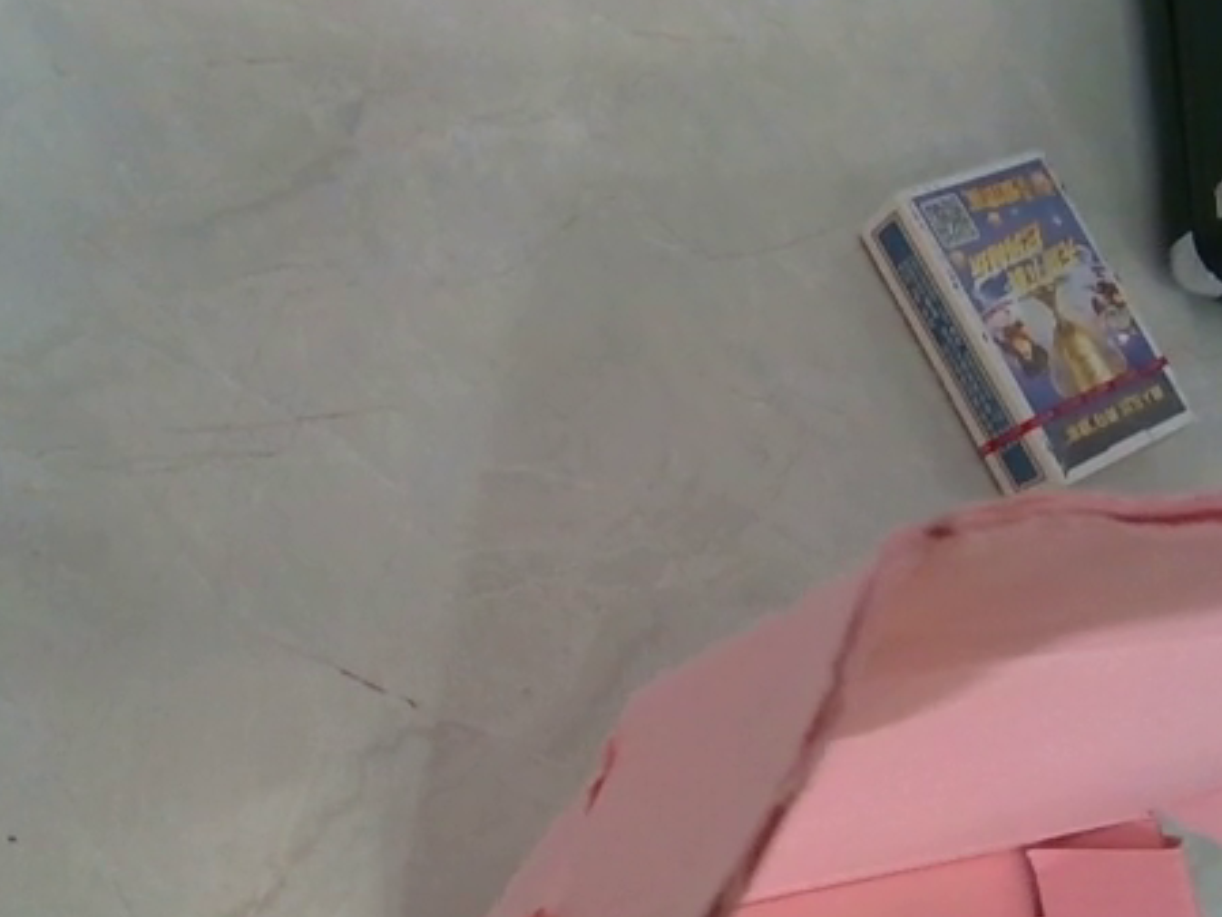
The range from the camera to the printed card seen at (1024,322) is 27.9 cm.
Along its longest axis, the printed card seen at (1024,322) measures 8.6 cm.
